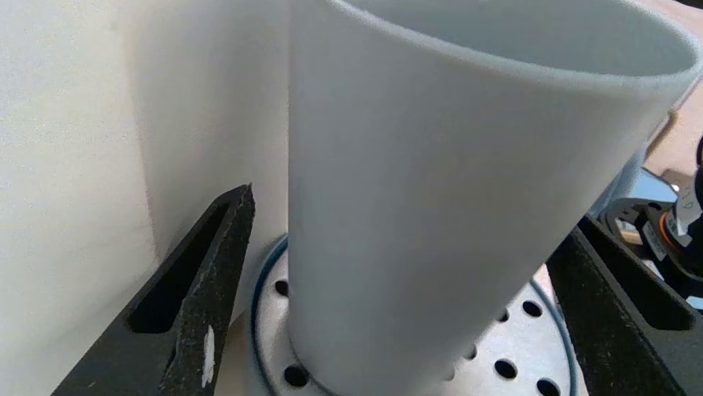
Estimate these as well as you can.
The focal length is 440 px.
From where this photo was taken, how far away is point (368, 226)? 4.1 inches
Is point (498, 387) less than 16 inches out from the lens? yes
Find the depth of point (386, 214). 3.9 inches
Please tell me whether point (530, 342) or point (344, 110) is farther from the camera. point (530, 342)
